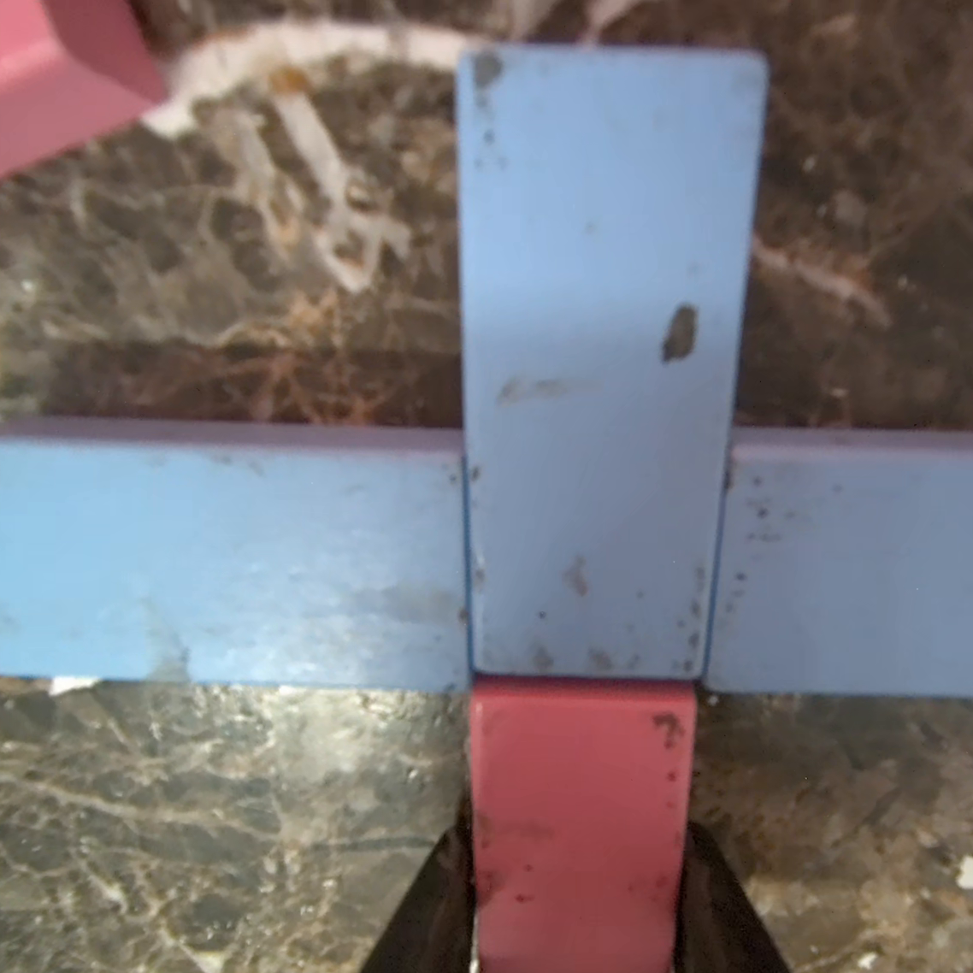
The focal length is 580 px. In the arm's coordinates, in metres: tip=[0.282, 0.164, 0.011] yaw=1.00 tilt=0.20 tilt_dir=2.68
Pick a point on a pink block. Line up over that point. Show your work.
Pink block: pixel (584, 749)
Spot straight below the gripper: (570, 851)
Gap right in the image ≈ 0.003 m
Gap up in the image ≈ 0.029 m
Image right, in the arm's axes = (cos(yaw), sin(yaw)) = (cos(1.00), sin(1.00)) = (0.540, 0.841)
Image up, in the arm's axes = (-sin(yaw), cos(yaw)) = (-0.841, 0.540)
Move = gap right × image right + gap up × image up = 0.003 × (0.540, 0.841) + 0.029 × (-0.841, 0.540) = (-0.023, 0.018) m
New position = tip + move = (0.282, 0.164) + (-0.023, 0.018) = (0.259, 0.182) m
Length of the move = √((-0.023)² + 0.018²) = 0.029 m
Lined up already (within 0.02 m)? 0.029 ≥ 0.02, so no
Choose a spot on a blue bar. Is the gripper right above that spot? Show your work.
Blue bar: pixel (208, 553)
Spot straight below the gripper: (570, 851)
Gap right in the image ≈ -0.041 m
Gap up in the image ≈ 0.053 m
Image right, in the arm's axes = (cos(yaw), sin(yaw)) = (cos(1.00), sin(1.00)) = (0.540, 0.841)
Image up, in the arm's axes = (-sin(yaw), cos(yaw)) = (-0.841, 0.540)
Move = gap right × image right + gap up × image up = -0.041 × (0.540, 0.841) + 0.053 × (-0.841, 0.540) = (-0.067, -0.006) m
New position = tip + move = (0.282, 0.164) + (-0.067, -0.006) = (0.215, 0.158) m
Length of the move = √((-0.067)² + (-0.006)²) = 0.067 m
Lined up (within 0.02 m)? 0.067 ≥ 0.02, so no
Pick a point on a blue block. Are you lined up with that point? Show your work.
Blue block: pixel (578, 563)
Spot straight below the gripper: (570, 851)
Gap right in the image ≈ 0.001 m
Gap up in the image ≈ 0.053 m
Image right, in the arm's axes = (cos(yaw), sin(yaw)) = (cos(1.00), sin(1.00)) = (0.540, 0.841)
Image up, in the arm's axes = (-sin(yaw), cos(yaw)) = (-0.841, 0.540)
Move = gap right × image right + gap up × image up = 0.001 × (0.540, 0.841) + 0.053 × (-0.841, 0.540) = (-0.044, 0.029) m
New position = tip + move = (0.282, 0.164) + (-0.044, 0.029) = (0.238, 0.193) m
Length of the move = √((-0.044)² + 0.029²) = 0.053 m
Lined up (within 0.02 m)? 0.053 ≥ 0.02, so no
